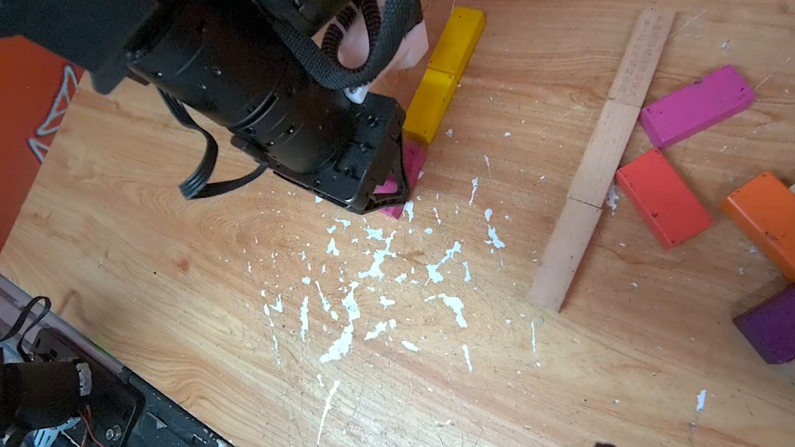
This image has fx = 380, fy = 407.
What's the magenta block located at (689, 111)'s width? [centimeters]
3.1 centimeters.
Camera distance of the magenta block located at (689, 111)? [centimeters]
26.3 centimeters.
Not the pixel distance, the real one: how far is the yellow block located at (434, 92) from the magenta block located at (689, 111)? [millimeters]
194 millimeters.
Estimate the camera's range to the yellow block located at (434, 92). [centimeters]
33.6 centimeters.
